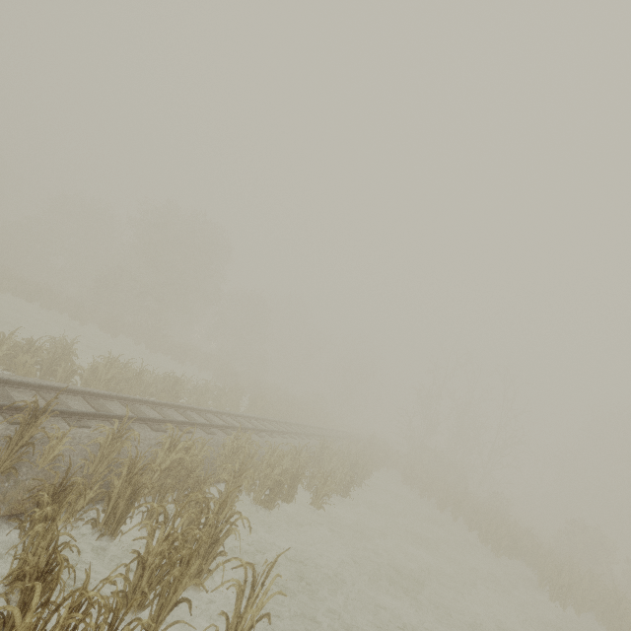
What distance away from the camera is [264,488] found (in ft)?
32.5

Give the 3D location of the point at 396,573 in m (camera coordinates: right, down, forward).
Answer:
(2.72, 8.63, 10.55)

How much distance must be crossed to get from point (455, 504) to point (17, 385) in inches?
922

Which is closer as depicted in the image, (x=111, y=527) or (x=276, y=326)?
(x=111, y=527)

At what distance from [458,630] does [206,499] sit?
29.0ft

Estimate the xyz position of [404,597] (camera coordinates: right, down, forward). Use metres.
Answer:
(2.62, 8.31, 9.28)

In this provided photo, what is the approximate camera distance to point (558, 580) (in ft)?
46.5

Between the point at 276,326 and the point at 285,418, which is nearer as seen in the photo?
the point at 285,418

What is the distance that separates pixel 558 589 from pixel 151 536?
726 inches

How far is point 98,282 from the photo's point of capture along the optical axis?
105ft

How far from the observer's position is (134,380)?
529 inches

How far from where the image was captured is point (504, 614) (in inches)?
443

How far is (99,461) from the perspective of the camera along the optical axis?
6633 mm

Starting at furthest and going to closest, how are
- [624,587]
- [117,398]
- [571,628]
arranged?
[624,587] > [571,628] > [117,398]

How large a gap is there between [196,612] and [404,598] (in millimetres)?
6705

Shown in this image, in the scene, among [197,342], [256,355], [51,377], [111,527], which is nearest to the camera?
[111,527]

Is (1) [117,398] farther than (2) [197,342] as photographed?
No

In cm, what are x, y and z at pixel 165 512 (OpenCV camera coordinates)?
(-235, 307, 493)

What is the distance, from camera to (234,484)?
27.2 ft

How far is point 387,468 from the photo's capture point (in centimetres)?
2670
